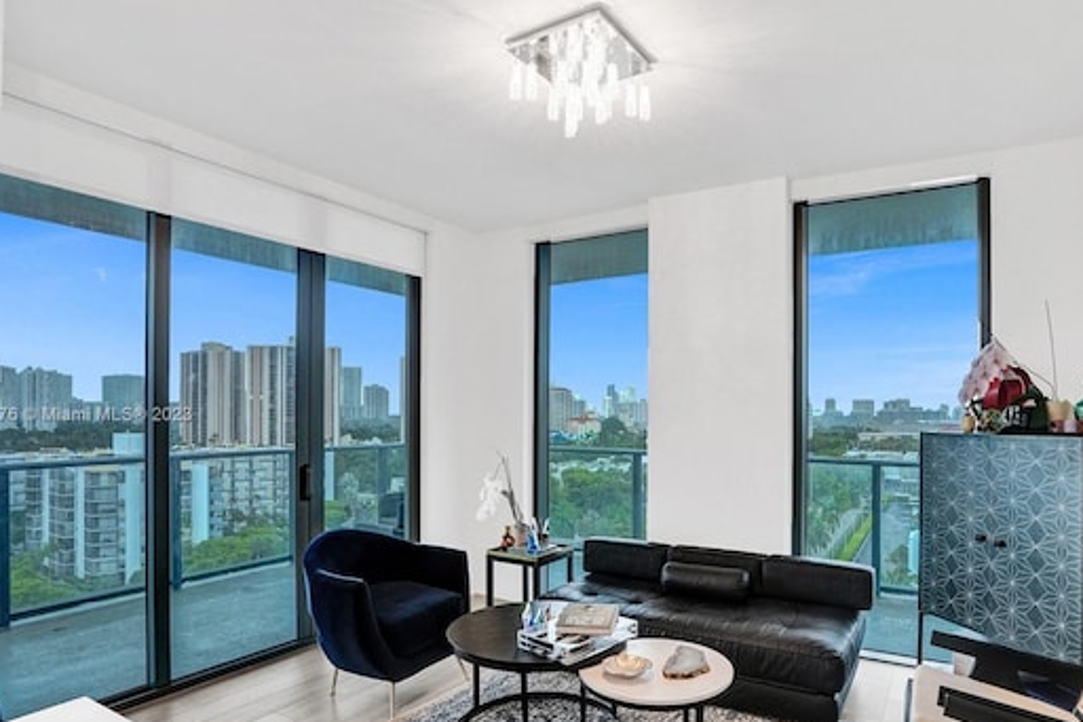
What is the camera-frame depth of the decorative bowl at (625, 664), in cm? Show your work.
Edges: (601, 663), (651, 668)
Physical size across the view ≈ 19.3 cm
Size in pixels = √((651 - 601)² + (668 - 663)²) = 50 px
Focal length ≈ 650 px
Depth = focal length × physical size / size in pixels = 650 × 19.3 / 50 = 250.9 cm
